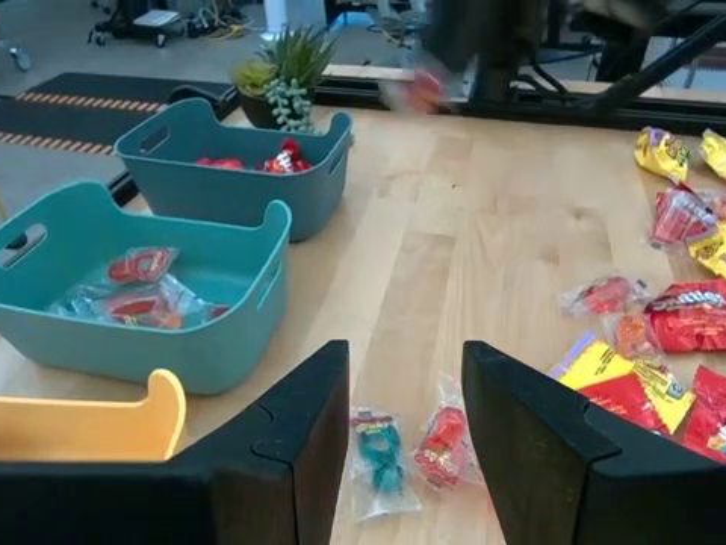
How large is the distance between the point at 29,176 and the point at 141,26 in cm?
217.2

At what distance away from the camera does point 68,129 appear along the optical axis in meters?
2.776

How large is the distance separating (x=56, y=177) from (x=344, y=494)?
101.88 inches

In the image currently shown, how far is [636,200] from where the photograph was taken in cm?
50.1

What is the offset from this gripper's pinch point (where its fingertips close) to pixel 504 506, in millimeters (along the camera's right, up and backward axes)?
(13, -21, 23)

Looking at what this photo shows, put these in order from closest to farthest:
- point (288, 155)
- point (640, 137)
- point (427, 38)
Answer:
1. point (427, 38)
2. point (288, 155)
3. point (640, 137)

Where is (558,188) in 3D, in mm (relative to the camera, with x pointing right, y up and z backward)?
(211, 90, -525)

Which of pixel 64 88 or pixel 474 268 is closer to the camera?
pixel 474 268

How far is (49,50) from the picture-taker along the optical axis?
3926 millimetres

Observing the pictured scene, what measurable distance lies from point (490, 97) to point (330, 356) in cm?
64.5

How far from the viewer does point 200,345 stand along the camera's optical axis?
0.284 metres

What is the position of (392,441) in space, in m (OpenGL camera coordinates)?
(0.018, -0.103, -0.298)

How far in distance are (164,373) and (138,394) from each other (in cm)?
10.9

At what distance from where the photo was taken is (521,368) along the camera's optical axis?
8.7 cm

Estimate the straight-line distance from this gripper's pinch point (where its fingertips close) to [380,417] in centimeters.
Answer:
21.7

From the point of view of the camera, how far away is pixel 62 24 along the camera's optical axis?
4.441 metres

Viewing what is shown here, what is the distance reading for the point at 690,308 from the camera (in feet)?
1.188

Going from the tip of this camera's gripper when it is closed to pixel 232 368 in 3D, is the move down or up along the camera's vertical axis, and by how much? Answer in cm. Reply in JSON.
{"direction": "down", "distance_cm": 4.1}

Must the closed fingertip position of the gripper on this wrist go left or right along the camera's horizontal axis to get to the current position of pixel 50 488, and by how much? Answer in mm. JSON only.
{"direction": "left", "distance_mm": 34}

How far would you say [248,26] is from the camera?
168.29 inches

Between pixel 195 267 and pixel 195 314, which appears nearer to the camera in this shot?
pixel 195 314

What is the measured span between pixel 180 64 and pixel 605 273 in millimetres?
3827

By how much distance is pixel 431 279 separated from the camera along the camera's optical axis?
418 millimetres

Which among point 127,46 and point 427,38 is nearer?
point 427,38

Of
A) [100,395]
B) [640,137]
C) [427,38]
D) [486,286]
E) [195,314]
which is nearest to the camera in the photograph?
[427,38]

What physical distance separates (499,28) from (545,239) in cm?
23.6

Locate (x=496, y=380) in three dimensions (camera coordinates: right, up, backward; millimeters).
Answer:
(24, -19, -86)
